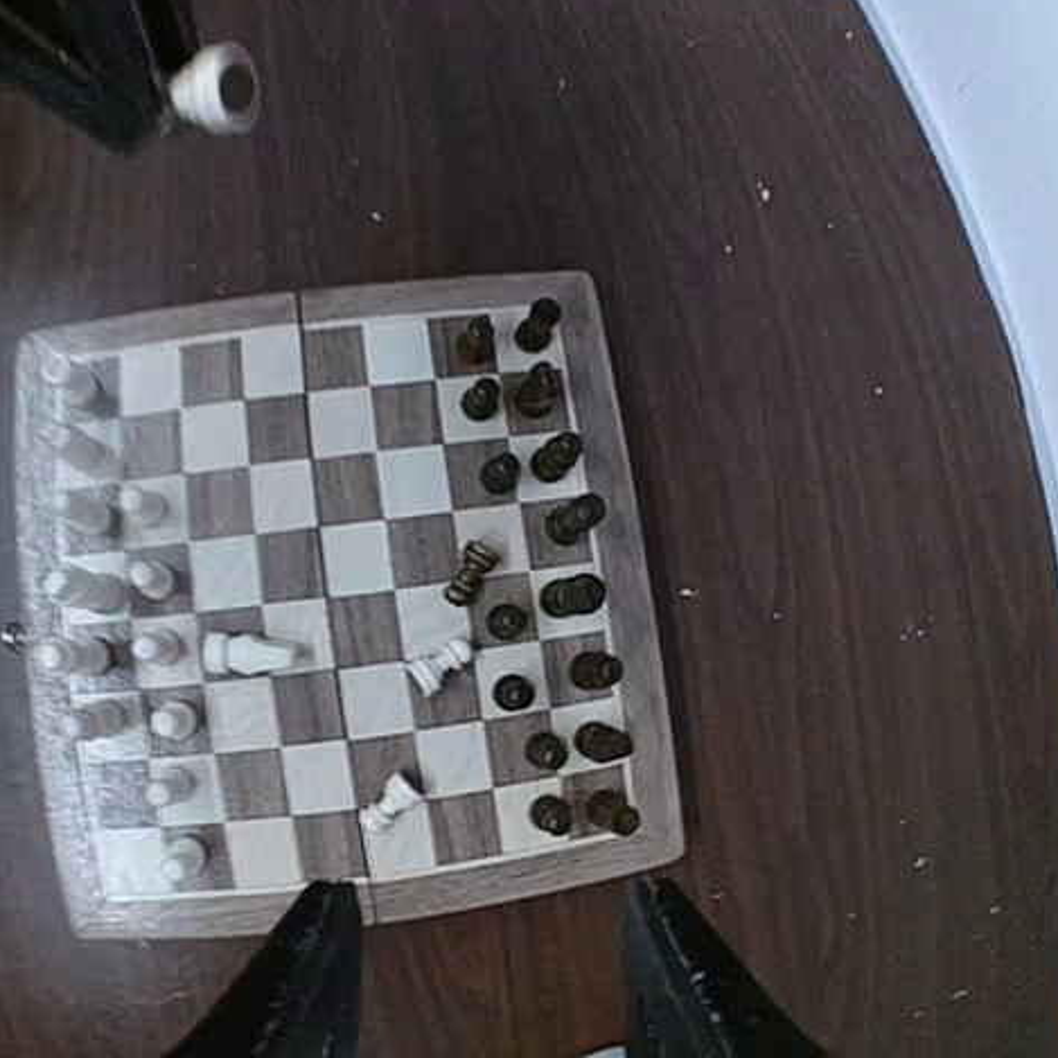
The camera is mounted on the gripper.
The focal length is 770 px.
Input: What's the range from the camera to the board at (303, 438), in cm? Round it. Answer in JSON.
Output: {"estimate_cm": 33}
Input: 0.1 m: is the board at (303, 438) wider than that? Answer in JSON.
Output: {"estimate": true}
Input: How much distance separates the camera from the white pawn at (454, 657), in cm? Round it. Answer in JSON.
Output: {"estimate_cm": 31}
